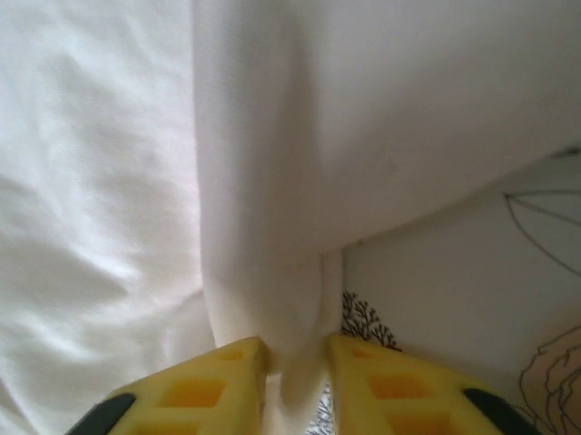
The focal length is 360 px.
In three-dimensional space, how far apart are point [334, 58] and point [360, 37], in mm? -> 6
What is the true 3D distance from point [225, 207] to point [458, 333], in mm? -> 59
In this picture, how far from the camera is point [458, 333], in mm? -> 74
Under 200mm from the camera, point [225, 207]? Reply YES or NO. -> YES.
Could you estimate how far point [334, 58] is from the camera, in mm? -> 70
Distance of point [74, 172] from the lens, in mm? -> 105
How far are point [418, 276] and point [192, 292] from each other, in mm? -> 67
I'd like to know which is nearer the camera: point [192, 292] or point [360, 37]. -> point [360, 37]
